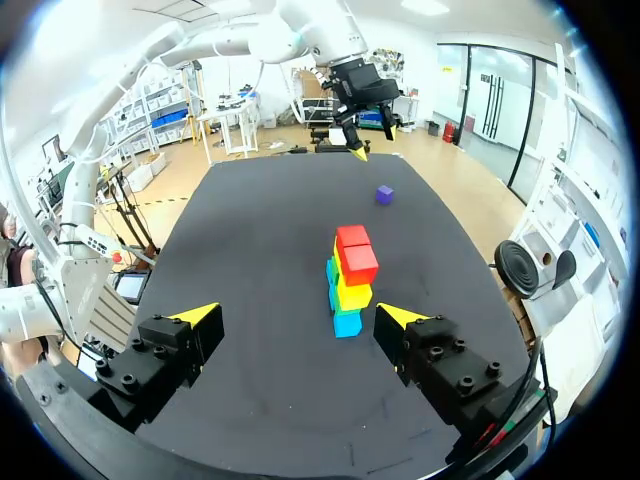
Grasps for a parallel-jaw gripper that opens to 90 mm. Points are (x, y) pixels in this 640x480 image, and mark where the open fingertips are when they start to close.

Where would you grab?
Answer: [[371, 194], [395, 200]]

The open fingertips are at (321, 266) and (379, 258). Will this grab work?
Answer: Yes

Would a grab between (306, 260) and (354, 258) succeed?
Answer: No

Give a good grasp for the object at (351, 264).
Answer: [[329, 274], [378, 272]]

